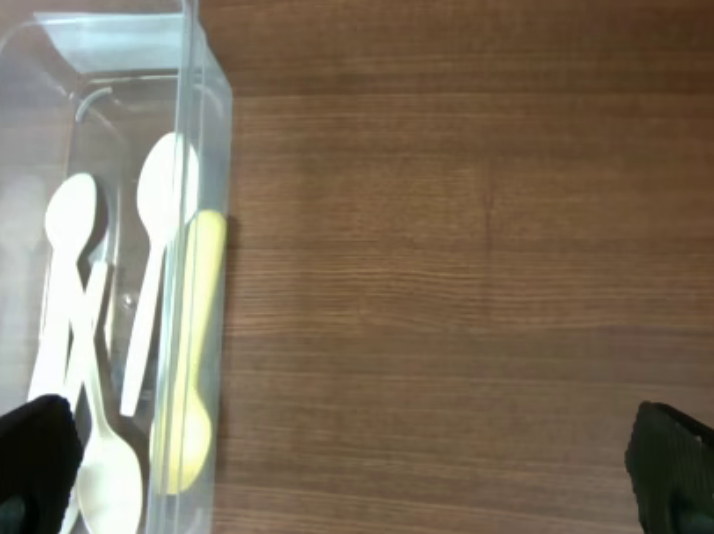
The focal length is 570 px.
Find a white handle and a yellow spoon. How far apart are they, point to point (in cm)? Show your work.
White handle: at (129, 394), depth ≈ 33.4 cm
Yellow spoon: at (190, 427), depth ≈ 31.6 cm
Difference in the image plane ≈ 4.3 cm
Depth difference = 33.4 - 31.6 = 1.8 cm
Straight-line distance = √(difference in the image plane² + depth difference²) = √(4.3² + 1.8²) = 4.7 cm
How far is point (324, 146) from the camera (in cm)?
35.9
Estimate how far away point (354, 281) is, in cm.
33.9
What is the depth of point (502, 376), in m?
0.32
